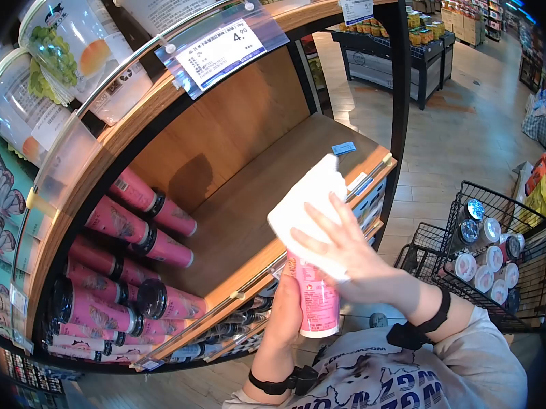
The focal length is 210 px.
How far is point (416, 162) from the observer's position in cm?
176.6

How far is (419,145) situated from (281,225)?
243.4 centimetres

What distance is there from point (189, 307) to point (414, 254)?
4.749 ft

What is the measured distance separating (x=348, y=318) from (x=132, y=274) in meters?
1.384

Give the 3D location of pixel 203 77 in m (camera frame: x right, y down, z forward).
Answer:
(-0.054, -0.098, 0.135)

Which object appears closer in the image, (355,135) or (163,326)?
(163,326)

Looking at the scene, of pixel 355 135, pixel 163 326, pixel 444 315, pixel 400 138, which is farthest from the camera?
pixel 355 135

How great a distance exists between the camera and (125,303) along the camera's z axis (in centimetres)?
35.9

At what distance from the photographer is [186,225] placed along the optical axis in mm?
584

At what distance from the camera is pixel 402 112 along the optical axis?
0.367 meters

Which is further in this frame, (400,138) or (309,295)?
(400,138)

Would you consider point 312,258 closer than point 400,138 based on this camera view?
Yes

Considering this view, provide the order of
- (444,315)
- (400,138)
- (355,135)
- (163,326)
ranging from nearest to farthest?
(444,315), (163,326), (400,138), (355,135)

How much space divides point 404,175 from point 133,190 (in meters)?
2.109

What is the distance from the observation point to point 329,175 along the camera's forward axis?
0.862 feet

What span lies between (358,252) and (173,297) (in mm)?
364

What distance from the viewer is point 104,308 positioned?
0.879 ft

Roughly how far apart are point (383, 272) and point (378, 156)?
0.398m

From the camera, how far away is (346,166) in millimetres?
547

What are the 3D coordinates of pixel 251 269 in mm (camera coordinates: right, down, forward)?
(-52, 159, 494)

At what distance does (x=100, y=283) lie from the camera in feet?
1.093

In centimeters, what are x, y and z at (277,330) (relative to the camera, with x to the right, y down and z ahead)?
(0.5, 16.6, 24.0)

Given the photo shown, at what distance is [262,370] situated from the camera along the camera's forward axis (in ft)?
0.828
